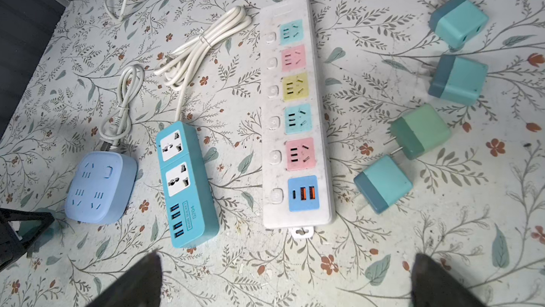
> Moving your eyes downward from the top of the picture, which do you hit first: the teal power strip or the teal plug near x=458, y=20?
The teal plug.
> If I want to set a napkin beside the teal power strip on the side away from the teal plug, which side of the teal power strip is that in the image, right or left?
Left.
> If the teal power strip tows the teal plug behind it, which way is the pair heading in the image, right or left?
Left.
> If a level laser beam moves upward across the image from its bottom, which of the teal plug or the teal power strip does it cross first?
The teal power strip.
